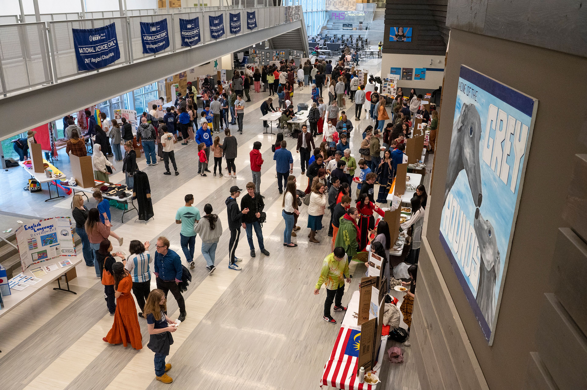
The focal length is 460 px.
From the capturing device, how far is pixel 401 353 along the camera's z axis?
650 centimetres

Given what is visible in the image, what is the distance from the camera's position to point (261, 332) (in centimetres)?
704

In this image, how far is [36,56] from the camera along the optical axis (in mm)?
7238

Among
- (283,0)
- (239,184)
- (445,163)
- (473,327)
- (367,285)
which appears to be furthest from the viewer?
(283,0)

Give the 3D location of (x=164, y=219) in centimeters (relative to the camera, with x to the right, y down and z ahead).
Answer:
(-302, 58, 1063)

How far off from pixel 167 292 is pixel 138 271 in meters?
0.65

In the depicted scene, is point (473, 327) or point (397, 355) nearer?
point (473, 327)

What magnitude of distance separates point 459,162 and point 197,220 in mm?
5962

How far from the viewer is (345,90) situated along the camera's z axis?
77.3 ft

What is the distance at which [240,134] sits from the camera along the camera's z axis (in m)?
17.7

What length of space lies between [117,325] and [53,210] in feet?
18.4

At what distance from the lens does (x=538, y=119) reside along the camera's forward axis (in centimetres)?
197

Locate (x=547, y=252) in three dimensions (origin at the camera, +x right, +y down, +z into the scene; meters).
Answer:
(1.03, 0.23, 1.85)

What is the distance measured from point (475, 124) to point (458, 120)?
40 centimetres

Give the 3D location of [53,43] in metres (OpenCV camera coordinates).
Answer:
(-4.02, -2.55, 7.63)

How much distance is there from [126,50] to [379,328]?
7884 mm

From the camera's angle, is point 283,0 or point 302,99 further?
point 283,0

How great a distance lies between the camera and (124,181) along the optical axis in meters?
12.9

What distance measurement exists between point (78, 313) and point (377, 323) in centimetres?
498

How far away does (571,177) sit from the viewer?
1.59 m

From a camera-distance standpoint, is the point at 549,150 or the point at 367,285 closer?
the point at 549,150

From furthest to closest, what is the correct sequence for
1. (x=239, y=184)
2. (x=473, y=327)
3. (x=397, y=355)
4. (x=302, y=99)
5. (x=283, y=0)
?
1. (x=283, y=0)
2. (x=302, y=99)
3. (x=239, y=184)
4. (x=397, y=355)
5. (x=473, y=327)

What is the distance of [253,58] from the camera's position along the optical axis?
31.0m
